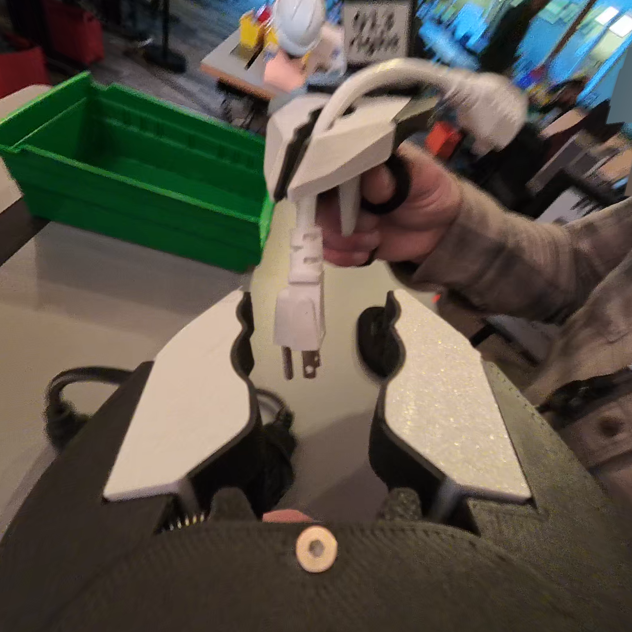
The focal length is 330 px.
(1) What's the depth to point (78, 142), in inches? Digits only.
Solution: 18.6
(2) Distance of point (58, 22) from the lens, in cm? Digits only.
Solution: 245.1
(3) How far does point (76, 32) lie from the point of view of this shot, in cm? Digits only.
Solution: 247.6
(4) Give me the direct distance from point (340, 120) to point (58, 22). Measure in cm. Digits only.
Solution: 360.1
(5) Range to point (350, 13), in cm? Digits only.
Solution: 19.8
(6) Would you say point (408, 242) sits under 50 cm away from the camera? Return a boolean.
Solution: True
